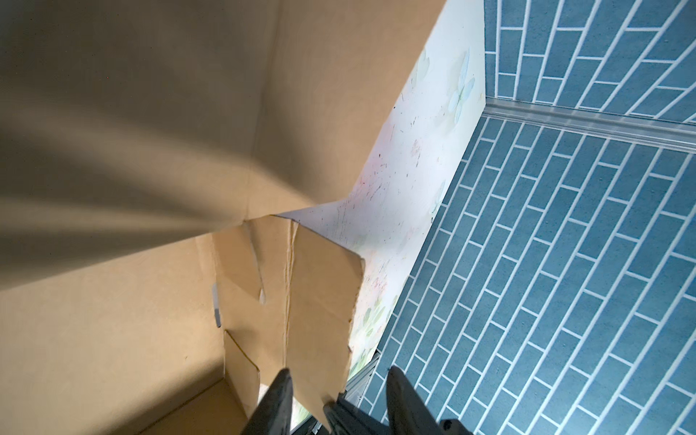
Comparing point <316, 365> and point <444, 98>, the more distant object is point <444, 98>.
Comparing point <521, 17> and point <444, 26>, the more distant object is point <521, 17>.
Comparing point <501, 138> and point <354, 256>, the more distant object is point <501, 138>.
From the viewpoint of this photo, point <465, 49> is 37.4cm away.
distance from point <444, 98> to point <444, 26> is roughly 10.0cm
